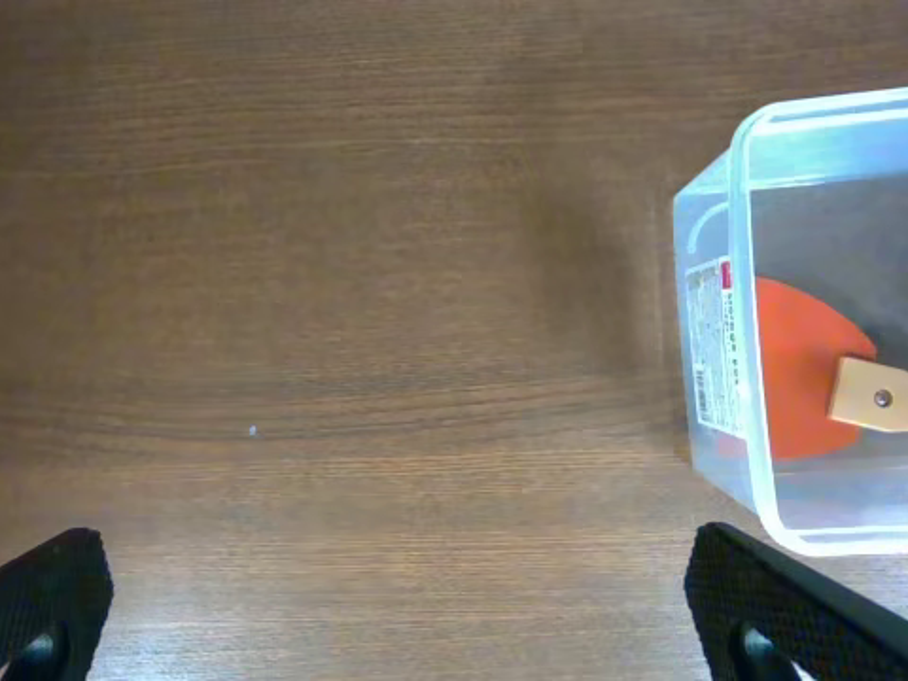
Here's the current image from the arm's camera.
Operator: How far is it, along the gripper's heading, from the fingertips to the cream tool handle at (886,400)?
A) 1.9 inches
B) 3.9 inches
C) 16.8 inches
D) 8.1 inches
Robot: D)
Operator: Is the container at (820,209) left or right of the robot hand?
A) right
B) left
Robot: A)
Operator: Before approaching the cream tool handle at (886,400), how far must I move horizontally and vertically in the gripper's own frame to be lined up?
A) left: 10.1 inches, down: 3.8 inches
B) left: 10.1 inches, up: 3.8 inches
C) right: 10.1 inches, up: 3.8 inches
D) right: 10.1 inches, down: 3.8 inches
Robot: D)
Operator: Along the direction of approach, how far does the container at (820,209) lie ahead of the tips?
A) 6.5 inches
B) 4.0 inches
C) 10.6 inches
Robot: C)
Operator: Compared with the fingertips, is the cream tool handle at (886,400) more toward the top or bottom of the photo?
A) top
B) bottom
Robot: A)
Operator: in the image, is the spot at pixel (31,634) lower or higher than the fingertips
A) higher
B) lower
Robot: B)
